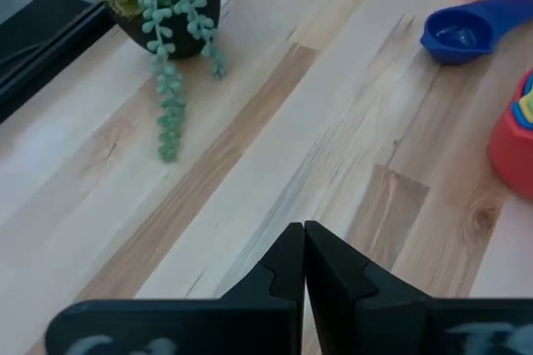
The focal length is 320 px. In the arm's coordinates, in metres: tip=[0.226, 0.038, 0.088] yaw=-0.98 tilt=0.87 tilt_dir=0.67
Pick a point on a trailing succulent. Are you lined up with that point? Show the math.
Trailing succulent: pixel (166, 68)
Spot straight below the gripper: (304, 293)
Offset right in the picture ~ -0.109 m
Offset up in the picture ~ 0.179 m
Picture right, in the arm's axes = (cos(yaw), sin(yaw)) = (cos(-0.98), sin(-0.98)) = (0.557, -0.830)
Picture up, in the arm's axes = (-sin(yaw), cos(yaw)) = (0.830, 0.557)
Move = offset right * picture right + offset up * picture up = -0.109 * (0.557, -0.830) + 0.179 * (0.830, 0.557) = (0.088, 0.190) m
Goal = tip + move = (0.226, 0.038) + (0.088, 0.190) = (0.314, 0.228) m
Distance to move = sqrt(0.088**2 + 0.190**2) = 0.209 m
Lined up (within 0.02 m)? 0.209 >= 0.02, so no
